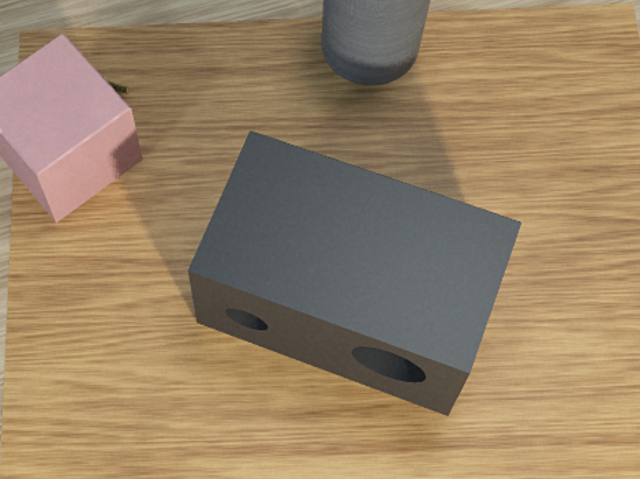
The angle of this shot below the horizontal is 67 degrees.
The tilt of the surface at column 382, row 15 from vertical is 0 degrees.
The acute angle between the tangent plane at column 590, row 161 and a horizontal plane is 0 degrees.
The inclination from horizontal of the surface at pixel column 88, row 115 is 0 degrees.
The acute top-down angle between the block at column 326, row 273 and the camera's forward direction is 74 degrees.
